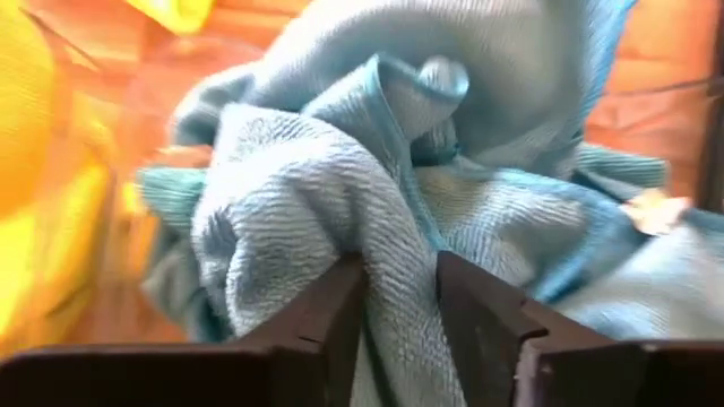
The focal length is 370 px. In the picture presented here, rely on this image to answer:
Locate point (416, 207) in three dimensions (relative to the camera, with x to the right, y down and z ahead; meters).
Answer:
(0.015, 0.001, 0.116)

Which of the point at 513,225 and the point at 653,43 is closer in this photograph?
the point at 513,225

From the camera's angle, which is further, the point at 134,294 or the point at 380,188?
the point at 134,294

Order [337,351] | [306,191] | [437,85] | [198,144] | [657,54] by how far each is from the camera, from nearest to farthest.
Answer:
[337,351] < [306,191] < [437,85] < [198,144] < [657,54]

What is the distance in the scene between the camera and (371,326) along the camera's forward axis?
99mm

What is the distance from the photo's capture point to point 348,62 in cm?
12.7

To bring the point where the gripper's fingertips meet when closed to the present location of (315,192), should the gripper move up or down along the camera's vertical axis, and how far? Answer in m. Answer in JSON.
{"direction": "up", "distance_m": 0.022}

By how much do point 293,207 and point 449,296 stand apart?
0.151ft

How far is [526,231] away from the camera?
0.125 m

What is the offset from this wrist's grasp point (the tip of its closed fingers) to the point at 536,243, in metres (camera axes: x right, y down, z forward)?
(0.048, -0.005, 0.018)

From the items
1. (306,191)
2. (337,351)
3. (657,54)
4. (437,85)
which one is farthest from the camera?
(657,54)

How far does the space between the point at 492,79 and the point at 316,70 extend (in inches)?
2.48

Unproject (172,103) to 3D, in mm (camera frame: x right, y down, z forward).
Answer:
(-134, -69, 248)

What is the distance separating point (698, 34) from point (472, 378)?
28.7cm

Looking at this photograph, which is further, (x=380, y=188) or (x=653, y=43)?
(x=653, y=43)

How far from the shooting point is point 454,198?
5.15 inches

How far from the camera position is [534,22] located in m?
0.126

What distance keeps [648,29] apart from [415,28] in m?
0.209

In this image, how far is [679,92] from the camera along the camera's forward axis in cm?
23.4

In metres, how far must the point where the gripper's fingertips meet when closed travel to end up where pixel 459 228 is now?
0.028

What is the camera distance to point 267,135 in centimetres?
11.1

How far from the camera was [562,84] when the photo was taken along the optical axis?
0.136m

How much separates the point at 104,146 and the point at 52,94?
0.029 m

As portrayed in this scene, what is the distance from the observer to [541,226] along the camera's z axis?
125 mm

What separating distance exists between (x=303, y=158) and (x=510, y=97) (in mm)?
83

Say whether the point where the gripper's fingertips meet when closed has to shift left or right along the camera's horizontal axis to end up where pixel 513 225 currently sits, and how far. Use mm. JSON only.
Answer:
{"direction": "right", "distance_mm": 38}

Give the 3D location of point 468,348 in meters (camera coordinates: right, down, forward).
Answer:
(0.022, 0.032, 0.080)
